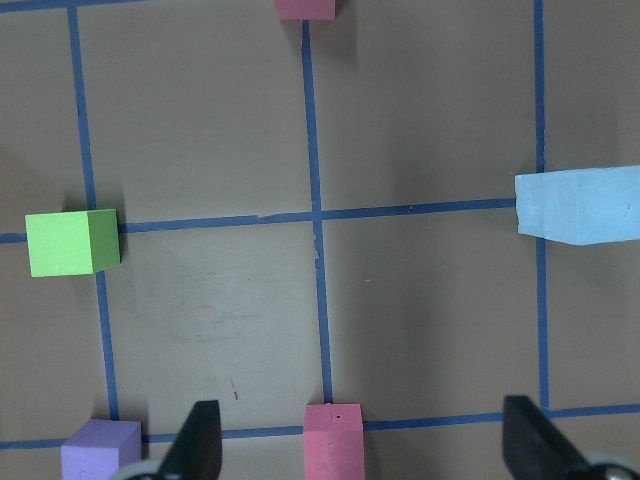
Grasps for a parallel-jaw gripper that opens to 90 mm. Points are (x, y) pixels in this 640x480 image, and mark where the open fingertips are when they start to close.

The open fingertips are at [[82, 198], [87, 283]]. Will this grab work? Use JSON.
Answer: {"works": true}

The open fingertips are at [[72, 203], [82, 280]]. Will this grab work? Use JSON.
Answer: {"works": true}

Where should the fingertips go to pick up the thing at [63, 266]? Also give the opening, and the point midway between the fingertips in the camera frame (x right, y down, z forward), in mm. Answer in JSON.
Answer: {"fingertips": [[72, 206], [81, 277]], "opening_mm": 73, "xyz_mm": [-250, 0, 472]}

